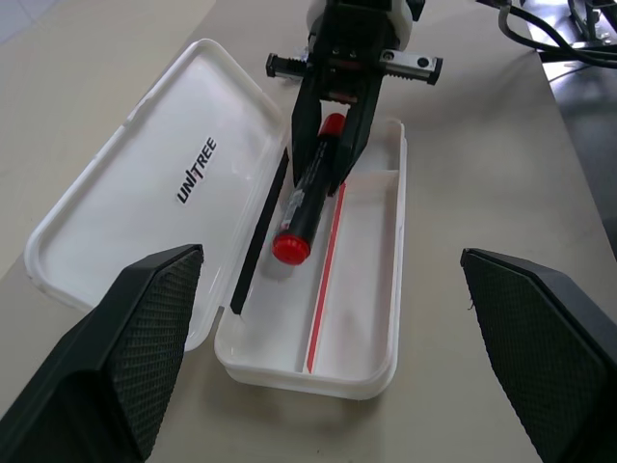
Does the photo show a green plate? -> no
Say the depth of the surface at (522, 242). -> around 20.6 centimetres
Depth estimate for the surface at (355, 417), please. -> around 16.7 centimetres
Which is at a greater distance from the camera, the surface at (494, 271) or the red marker? -> the red marker
